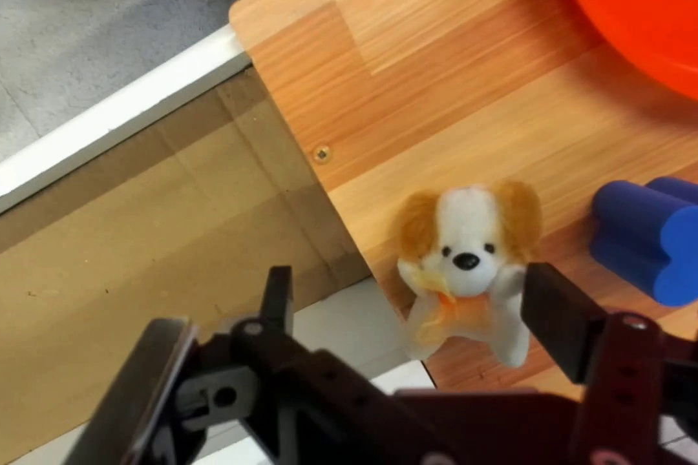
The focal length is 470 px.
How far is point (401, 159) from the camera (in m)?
0.18
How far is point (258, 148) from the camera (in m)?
0.26
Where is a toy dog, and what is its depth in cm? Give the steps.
Pixel: (470, 227)
Edge pixels: (461, 336), (472, 185)
Apparent size = √((472 − 461)² + (336 − 185)²) = 151 px
True size ≈ 5.2 cm
Distance from the camera = focal length × true size ÷ apparent size = 470 × 5.2 ÷ 151 = 16.2 cm
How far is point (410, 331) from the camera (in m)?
0.17
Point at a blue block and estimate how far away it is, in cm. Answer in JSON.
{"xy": [669, 241], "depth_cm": 14.7}
